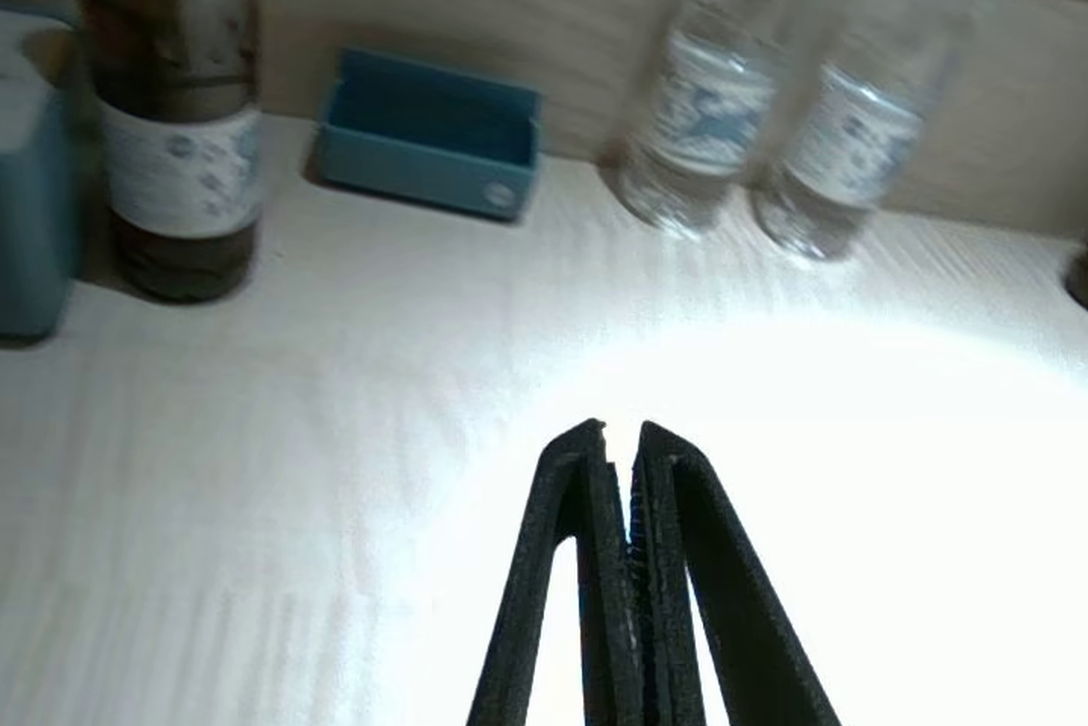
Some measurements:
the tissue box seen at <431, 131> width (real) (inches)	3
the tissue box seen at <431, 131> max extent (inches)	5
the tissue box seen at <431, 131> depth (from camera) (inches)	21
